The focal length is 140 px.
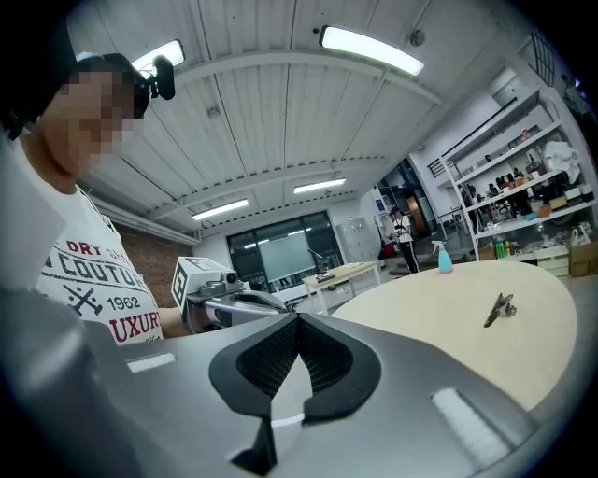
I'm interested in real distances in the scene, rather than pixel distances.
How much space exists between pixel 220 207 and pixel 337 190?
3451mm

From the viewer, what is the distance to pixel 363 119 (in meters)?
1.801

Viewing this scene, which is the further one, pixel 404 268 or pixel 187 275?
pixel 404 268

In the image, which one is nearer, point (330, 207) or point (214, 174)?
point (214, 174)

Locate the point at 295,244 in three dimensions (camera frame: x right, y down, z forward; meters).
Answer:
(-0.141, 0.185, 4.603)

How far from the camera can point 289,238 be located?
4604 millimetres

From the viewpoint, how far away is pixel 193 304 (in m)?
0.151

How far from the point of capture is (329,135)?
2086mm

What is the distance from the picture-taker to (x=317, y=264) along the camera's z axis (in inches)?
179.17

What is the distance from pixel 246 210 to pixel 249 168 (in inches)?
68.20

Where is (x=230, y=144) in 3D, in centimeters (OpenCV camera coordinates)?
(-100.7, -136.5, 169.6)

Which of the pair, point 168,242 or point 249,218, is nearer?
point 168,242

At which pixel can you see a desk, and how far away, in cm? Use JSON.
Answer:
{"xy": [351, 274], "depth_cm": 182.8}

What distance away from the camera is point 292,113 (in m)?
1.525

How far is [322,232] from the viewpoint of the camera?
4744mm

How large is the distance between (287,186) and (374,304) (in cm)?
319.6

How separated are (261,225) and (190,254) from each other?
2454 mm

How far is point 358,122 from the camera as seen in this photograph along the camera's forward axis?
6.146 ft
